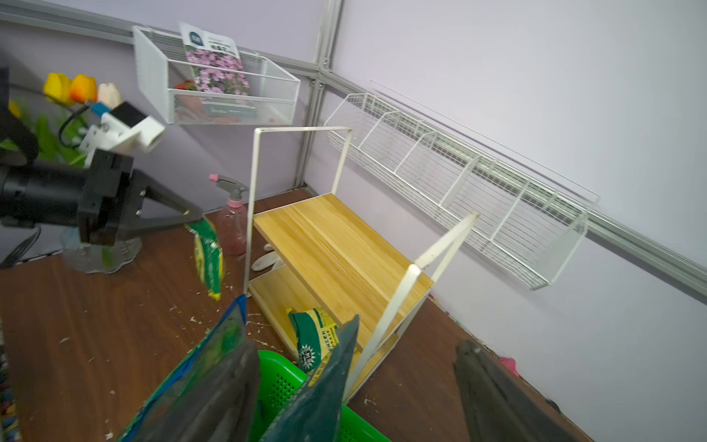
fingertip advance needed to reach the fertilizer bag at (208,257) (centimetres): 18
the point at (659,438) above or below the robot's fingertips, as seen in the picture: below
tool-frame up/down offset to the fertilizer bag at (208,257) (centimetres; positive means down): 9
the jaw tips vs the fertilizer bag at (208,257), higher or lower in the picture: lower
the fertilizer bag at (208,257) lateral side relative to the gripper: left
